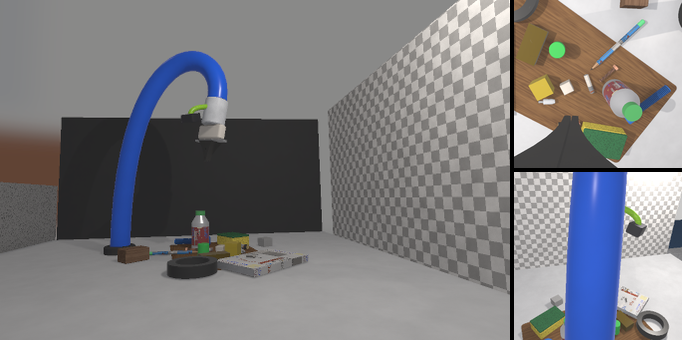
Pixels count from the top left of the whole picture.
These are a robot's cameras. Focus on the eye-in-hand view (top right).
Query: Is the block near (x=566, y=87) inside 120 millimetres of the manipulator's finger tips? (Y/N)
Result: N
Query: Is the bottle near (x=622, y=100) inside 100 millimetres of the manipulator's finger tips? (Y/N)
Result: N
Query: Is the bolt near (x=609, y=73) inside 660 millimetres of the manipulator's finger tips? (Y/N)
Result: Y
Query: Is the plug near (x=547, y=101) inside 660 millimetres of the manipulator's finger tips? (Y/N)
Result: Y
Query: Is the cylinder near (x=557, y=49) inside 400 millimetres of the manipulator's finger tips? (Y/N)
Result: Y
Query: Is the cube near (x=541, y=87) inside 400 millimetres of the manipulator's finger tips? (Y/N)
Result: Y
